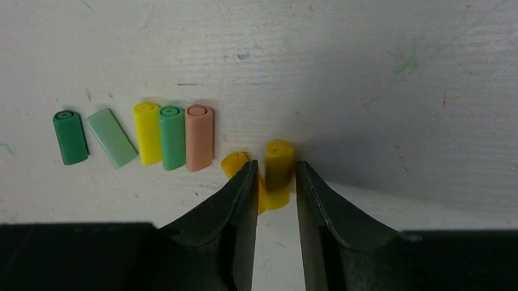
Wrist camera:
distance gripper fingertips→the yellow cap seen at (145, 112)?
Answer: 6.4 centimeters.
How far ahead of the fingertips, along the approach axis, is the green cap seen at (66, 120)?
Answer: 2.9 centimeters.
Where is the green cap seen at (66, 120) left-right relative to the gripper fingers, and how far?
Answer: Left 11.4 centimeters.
